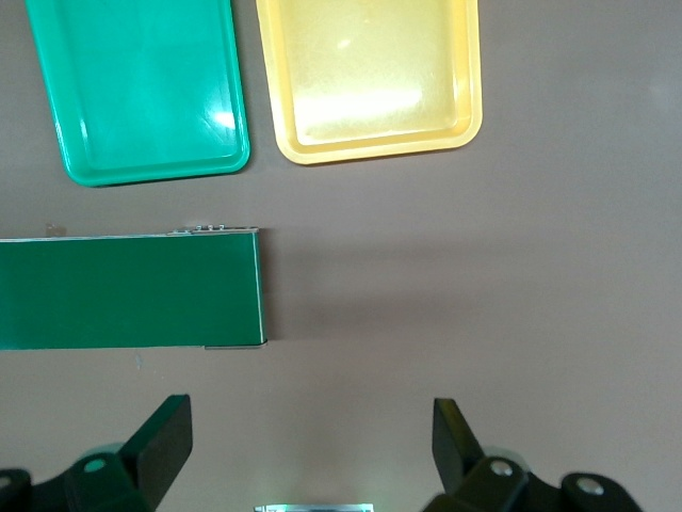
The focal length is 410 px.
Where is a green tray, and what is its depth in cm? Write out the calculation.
Pixel: (140, 86)
Edges: (47, 94), (240, 75)
Apparent span = √((240 - 47)² + (94 - 75)²) = 194 px
Real span ≈ 25.2 cm
Distance from the camera = focal length × real span / apparent span = 410 × 25.2 / 194 = 53.3 cm
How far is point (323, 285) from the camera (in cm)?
59.6
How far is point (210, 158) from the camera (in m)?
0.563
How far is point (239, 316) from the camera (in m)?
0.540
